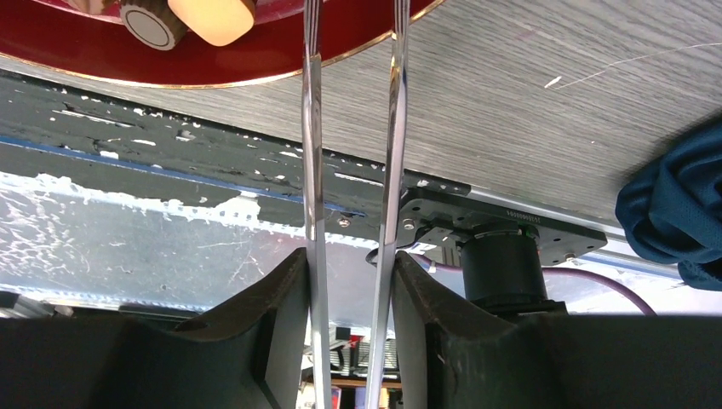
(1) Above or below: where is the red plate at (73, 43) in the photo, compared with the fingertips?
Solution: In the photo, the red plate at (73, 43) is above the fingertips.
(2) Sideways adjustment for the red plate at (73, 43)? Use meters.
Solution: It comes to 0.114 m to the left.
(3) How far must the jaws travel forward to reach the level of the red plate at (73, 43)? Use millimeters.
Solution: Still 68 mm.
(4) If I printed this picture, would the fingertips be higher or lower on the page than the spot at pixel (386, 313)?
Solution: In the picture, the fingertips appear higher than the spot at pixel (386, 313).
